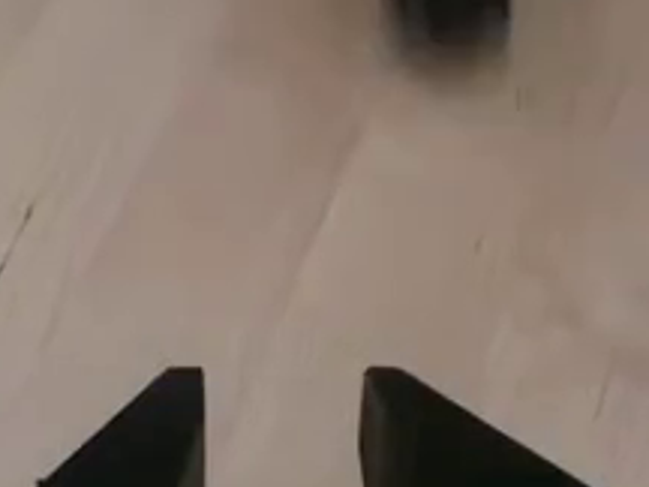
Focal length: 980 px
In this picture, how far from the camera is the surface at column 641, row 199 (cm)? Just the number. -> 26.6
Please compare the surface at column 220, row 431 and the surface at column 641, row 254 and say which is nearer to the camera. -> surface at column 220, row 431
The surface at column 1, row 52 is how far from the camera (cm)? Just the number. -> 25.6
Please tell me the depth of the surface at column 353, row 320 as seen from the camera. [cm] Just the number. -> 23.7
